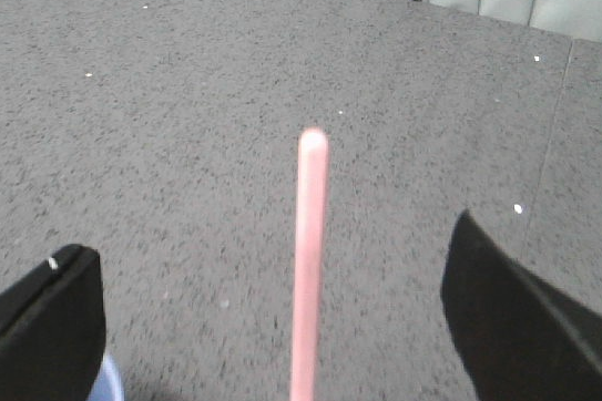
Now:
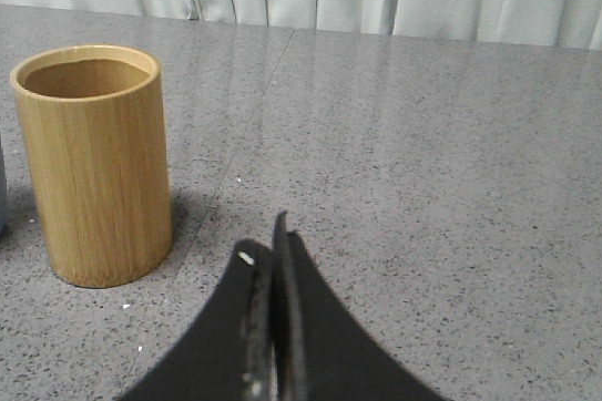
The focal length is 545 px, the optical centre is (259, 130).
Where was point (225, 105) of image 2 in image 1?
hidden
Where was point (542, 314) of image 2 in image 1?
out of view
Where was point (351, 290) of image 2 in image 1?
out of view
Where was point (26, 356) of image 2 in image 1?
out of view
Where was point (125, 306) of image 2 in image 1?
out of view
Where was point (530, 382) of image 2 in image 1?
out of view
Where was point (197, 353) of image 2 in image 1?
on the gripper
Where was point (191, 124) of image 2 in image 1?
[416, 271]
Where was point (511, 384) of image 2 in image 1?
out of view
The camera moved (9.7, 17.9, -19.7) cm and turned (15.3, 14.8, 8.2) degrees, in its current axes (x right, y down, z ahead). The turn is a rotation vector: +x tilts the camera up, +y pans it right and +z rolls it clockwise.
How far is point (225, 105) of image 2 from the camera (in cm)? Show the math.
Match in image 1: hidden, so can't triangulate
Depth by eye ≈ 56.7 cm
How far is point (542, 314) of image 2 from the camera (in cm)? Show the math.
Match in image 1: out of view, so can't triangulate
Depth by eye ≈ 32.6 cm
